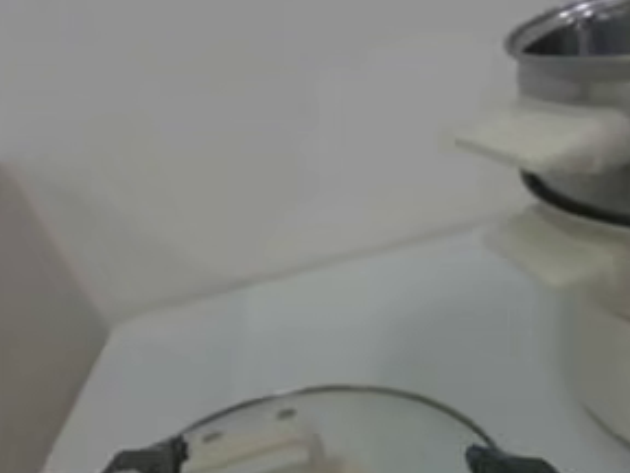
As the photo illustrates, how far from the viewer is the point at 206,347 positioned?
2.136 ft

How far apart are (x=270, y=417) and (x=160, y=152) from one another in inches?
12.84

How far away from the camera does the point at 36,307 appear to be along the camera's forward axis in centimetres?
77.5

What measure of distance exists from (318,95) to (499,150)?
1.273ft

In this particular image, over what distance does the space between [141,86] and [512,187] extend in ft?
1.245

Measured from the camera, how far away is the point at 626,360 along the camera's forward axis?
0.373 metres

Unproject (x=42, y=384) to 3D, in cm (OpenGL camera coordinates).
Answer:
(-31.0, -16.8, -80.4)

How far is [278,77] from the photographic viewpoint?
2.285 ft

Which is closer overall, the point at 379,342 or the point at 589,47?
the point at 589,47

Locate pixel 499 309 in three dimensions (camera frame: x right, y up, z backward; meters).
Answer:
(0.148, -0.059, -0.576)

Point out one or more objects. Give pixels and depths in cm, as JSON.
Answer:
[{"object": "cover", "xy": [309, 447], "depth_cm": 37.5}]

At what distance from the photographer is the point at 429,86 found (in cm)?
69.9

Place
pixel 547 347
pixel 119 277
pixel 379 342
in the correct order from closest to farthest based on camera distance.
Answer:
pixel 547 347
pixel 379 342
pixel 119 277

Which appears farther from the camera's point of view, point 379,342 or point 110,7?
point 110,7

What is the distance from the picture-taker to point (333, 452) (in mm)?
464

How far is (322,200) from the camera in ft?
2.411

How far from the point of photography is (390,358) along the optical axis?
1.815ft

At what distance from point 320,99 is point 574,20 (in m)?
0.292
